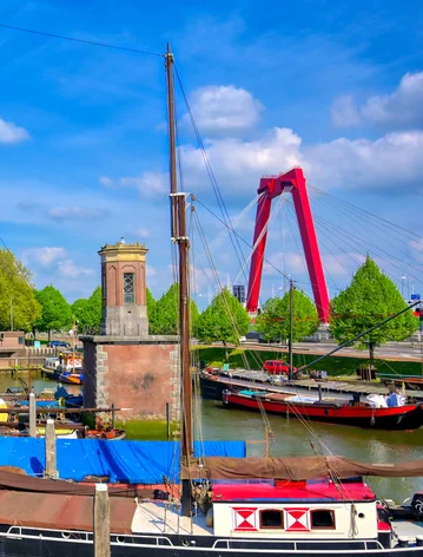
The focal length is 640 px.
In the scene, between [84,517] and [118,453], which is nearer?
[84,517]

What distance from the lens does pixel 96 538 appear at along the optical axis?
14.1m

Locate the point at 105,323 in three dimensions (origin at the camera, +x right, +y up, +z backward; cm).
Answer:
(-640, -275, -3845)

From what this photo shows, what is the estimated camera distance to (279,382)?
54.6 m

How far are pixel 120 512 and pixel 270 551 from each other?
445 centimetres

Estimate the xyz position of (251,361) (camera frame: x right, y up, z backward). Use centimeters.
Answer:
(472, -983, -7516)

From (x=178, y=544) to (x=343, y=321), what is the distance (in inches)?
1782

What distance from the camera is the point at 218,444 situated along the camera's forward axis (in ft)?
82.5

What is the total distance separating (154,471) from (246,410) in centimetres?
2710

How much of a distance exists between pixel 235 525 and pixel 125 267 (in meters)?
23.3

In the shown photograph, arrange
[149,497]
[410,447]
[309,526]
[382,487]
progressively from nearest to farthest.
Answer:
[309,526] < [149,497] < [382,487] < [410,447]

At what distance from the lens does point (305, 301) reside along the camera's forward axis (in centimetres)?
7886

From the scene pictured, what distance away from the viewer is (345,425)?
138 feet

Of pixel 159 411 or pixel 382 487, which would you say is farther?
pixel 159 411

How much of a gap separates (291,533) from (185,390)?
5.07 metres

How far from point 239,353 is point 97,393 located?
40758mm

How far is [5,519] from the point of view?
1822 centimetres

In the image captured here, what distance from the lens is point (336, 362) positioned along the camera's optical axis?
6600 centimetres

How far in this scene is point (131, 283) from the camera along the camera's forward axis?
38624 mm

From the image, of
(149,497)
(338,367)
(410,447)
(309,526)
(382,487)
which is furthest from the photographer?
(338,367)

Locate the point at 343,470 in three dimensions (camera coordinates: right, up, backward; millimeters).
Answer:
(3934, -5714, -18918)

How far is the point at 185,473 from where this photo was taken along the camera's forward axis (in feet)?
61.9

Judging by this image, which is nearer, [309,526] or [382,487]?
[309,526]
